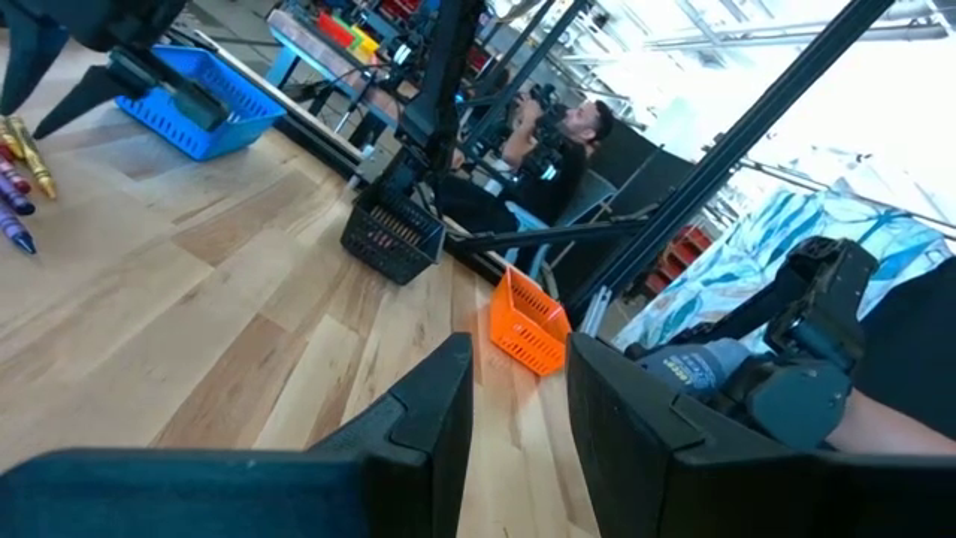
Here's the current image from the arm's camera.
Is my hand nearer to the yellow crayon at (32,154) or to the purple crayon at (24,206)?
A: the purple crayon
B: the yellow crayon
A
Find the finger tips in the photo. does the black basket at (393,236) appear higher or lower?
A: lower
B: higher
B
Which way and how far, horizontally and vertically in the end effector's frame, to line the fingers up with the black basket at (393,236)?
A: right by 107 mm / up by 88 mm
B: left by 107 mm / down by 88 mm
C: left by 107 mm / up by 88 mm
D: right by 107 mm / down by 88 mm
B
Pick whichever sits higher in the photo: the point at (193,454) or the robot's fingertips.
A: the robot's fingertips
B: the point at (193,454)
A
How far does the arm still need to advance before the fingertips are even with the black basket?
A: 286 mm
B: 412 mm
B
